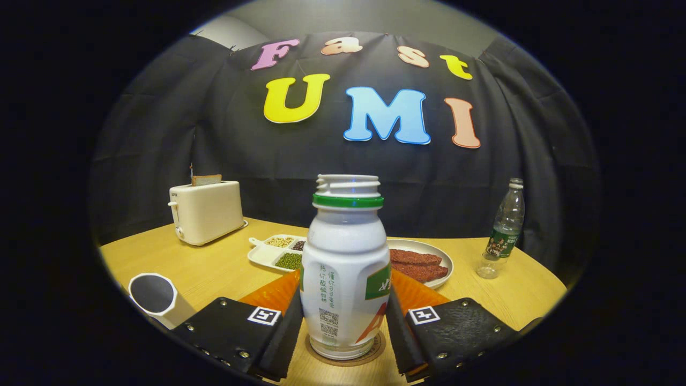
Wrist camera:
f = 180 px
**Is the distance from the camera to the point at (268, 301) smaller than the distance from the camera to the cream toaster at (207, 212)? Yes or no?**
Yes

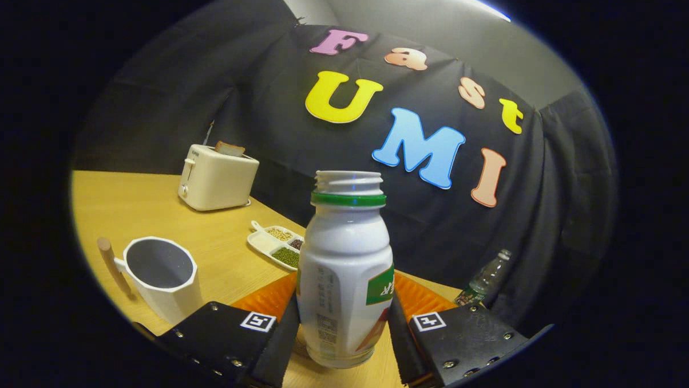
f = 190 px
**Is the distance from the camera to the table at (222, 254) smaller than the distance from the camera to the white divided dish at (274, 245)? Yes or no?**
Yes

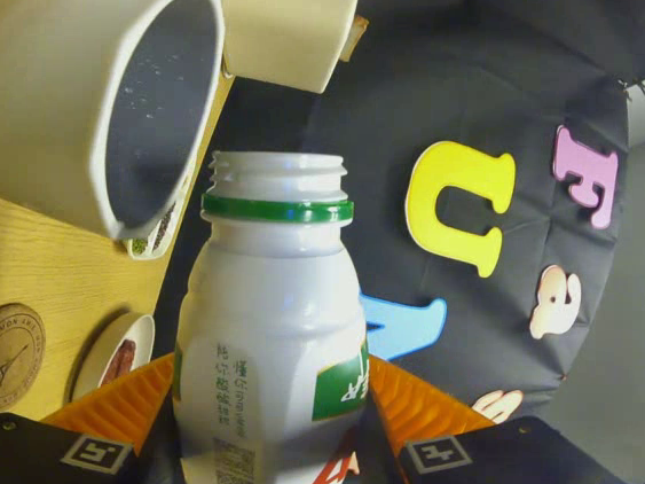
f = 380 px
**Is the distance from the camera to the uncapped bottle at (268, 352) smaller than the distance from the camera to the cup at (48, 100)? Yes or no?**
No

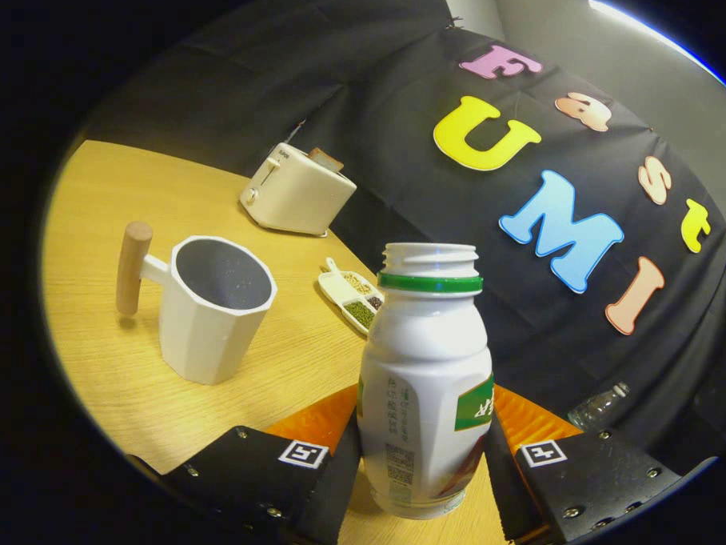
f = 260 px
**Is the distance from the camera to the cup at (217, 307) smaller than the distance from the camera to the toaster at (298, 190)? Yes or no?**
Yes

